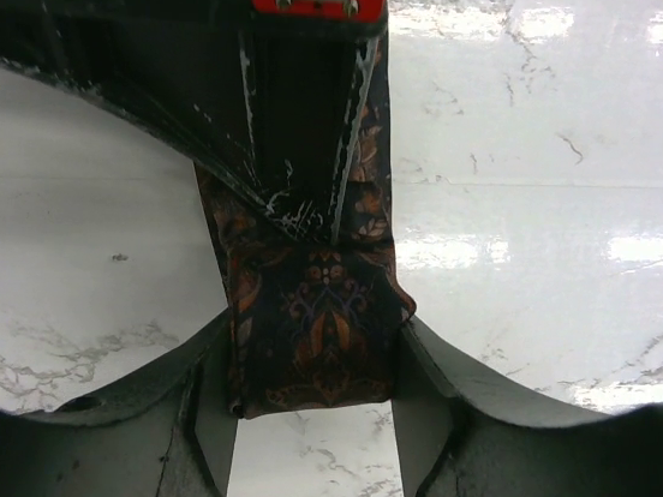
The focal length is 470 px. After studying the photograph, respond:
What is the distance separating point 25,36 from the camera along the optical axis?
0.302 feet

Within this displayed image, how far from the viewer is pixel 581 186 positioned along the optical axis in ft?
0.566

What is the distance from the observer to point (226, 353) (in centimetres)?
11.5

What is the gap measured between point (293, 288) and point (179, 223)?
0.056m

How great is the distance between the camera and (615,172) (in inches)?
6.79

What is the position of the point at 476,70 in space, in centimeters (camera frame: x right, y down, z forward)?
(4.8, -5.9, 15.7)

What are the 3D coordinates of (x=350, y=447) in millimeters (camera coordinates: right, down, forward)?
(8, 82, 192)

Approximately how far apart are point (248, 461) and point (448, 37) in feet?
0.572

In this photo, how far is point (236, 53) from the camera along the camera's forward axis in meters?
0.102

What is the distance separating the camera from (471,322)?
0.599ft

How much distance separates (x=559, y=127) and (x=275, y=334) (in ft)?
0.399

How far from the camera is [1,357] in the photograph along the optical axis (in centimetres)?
16.6

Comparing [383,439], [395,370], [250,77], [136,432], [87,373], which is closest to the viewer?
[136,432]

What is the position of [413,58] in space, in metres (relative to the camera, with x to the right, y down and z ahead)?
(0.027, -0.062, 0.154)

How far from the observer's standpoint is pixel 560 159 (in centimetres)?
16.9

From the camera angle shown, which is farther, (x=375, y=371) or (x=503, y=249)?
(x=503, y=249)

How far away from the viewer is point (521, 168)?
168 mm

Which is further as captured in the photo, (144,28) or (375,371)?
(375,371)

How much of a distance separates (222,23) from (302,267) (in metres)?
0.070

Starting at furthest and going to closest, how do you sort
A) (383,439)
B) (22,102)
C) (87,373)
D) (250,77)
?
(383,439), (87,373), (22,102), (250,77)

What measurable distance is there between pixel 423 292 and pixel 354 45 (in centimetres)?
10.9

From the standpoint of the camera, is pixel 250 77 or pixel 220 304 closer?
pixel 250 77

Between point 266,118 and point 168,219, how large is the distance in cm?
6.4
